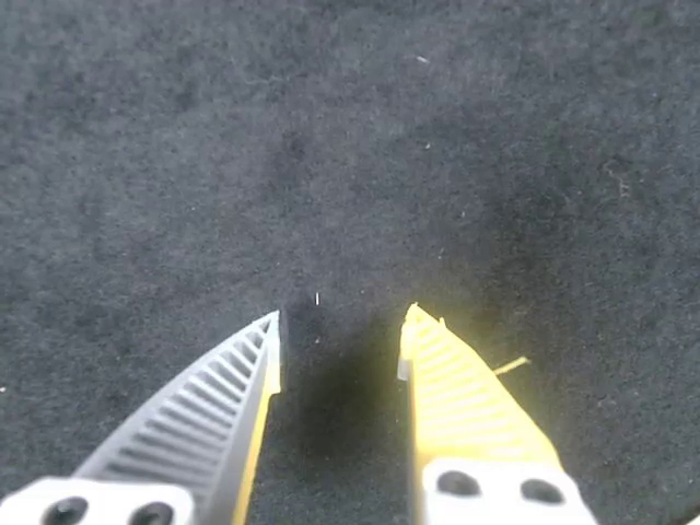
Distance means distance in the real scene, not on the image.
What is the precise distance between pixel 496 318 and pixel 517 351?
13 millimetres

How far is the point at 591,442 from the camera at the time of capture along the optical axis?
154 millimetres

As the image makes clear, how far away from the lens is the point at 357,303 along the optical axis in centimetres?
13.2

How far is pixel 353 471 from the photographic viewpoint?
0.485 feet

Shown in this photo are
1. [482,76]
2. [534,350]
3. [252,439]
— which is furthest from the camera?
[534,350]

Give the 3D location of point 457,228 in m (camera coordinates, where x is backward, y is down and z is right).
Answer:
(-0.129, -0.007, 0.031)

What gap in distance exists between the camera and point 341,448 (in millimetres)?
145

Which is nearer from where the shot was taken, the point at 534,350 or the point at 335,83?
the point at 335,83

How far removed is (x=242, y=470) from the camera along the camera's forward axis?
0.09 meters

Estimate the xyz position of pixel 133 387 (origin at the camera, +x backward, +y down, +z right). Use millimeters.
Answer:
(-134, 35, -54)

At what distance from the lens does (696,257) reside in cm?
13.8

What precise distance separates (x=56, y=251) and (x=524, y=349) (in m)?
0.13

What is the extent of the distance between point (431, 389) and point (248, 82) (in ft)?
0.26

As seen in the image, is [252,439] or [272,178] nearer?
[252,439]

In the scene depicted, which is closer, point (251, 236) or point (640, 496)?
point (251, 236)

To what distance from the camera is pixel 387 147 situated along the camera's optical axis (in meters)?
0.12

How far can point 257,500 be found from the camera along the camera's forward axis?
0.15 metres

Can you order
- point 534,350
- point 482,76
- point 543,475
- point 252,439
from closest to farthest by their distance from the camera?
point 543,475
point 252,439
point 482,76
point 534,350

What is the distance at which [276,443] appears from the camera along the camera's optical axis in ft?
0.47

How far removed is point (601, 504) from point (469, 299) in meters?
0.09

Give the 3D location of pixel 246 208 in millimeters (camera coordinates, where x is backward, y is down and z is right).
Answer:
(-122, -12, -22)

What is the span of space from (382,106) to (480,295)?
0.186ft
